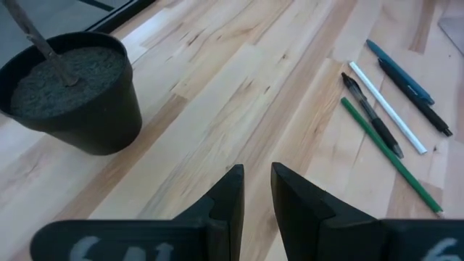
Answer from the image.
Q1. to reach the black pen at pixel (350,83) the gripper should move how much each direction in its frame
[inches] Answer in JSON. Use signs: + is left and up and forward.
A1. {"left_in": -6.0, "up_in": 0.4, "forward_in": 9.4}

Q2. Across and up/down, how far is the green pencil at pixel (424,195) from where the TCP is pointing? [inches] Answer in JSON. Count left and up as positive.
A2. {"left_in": -7.4, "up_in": -3.5}

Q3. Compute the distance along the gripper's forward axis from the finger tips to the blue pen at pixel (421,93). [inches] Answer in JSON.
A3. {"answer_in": 8.6}

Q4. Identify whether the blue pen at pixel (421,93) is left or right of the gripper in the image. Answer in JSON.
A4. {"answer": "right"}

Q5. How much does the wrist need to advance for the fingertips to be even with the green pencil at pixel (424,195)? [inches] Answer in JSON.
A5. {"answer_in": 4.4}

